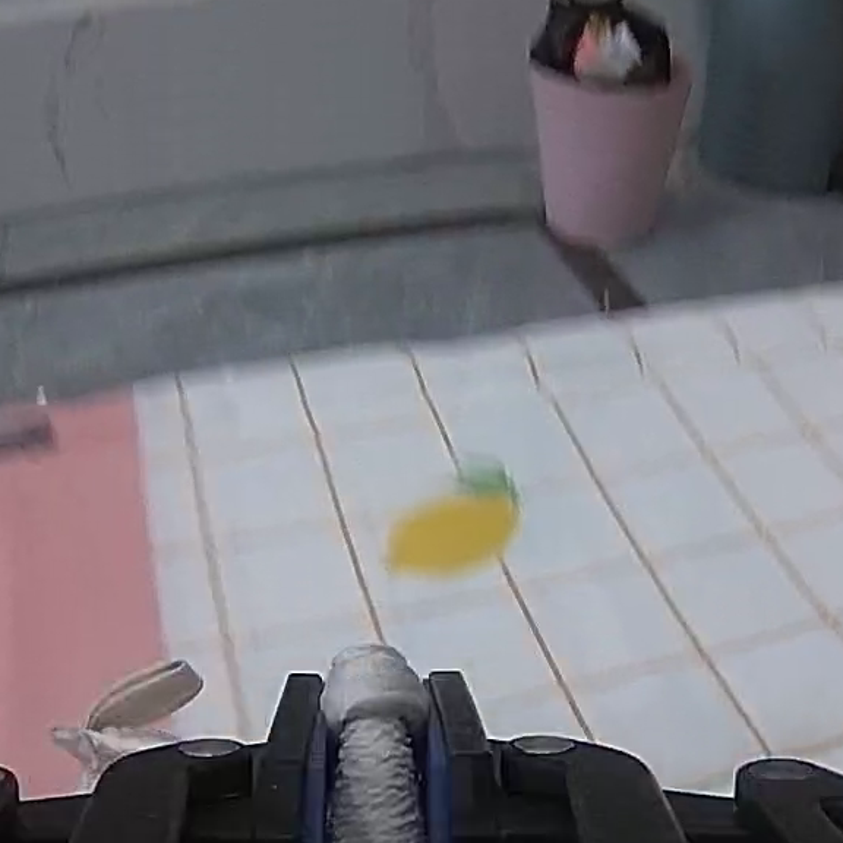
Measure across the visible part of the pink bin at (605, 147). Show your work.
Real size ≈ 16.5 cm
Opposite edges: (540, 158), (673, 151)
Apparent size = √((673 - 540)² + (158 - 151)²) = 133 px
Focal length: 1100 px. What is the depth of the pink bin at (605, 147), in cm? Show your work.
Distance from the camera = focal length · real size / apparent size = 1100 · 16.5 / 133 = 136.5 cm
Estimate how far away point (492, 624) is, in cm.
34.8
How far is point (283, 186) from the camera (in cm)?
151.9
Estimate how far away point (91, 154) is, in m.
1.445
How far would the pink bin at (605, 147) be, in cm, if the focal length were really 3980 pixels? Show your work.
Distance from the camera = focal length · real size / apparent size = 3980 · 16.5 / 133 = 493.8 cm
